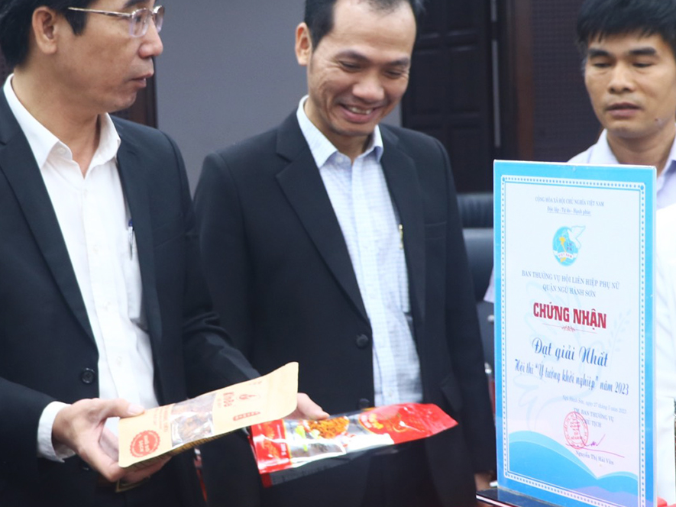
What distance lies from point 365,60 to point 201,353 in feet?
2.14

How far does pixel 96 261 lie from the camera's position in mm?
1856

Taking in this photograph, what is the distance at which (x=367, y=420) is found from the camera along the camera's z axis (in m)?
1.51

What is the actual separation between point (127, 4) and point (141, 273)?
42 cm

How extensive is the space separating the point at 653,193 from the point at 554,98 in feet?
21.3

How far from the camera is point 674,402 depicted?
4.07 feet

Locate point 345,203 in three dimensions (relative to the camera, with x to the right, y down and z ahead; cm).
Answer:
(1, -10, 231)

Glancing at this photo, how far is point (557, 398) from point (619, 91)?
1850mm

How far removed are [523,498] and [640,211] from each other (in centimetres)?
33

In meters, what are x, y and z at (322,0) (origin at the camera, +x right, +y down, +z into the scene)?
(-0.03, -0.49, 2.33)

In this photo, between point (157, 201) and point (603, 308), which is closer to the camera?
point (603, 308)

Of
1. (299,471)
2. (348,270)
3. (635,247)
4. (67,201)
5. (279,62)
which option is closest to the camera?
(635,247)

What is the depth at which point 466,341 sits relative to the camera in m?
2.39

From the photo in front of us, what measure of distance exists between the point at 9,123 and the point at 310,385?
734mm

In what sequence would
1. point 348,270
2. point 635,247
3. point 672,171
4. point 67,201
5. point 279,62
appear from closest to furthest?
point 635,247 < point 67,201 < point 348,270 < point 672,171 < point 279,62

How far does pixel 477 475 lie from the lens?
2.33 m

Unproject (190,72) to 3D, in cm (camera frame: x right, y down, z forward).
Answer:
(-115, -140, 930)

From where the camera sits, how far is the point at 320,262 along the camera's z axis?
223 cm

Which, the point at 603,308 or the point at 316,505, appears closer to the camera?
the point at 603,308

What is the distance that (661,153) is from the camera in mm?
2915

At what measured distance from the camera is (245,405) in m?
1.38

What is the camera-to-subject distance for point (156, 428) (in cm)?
146

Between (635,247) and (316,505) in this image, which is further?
(316,505)
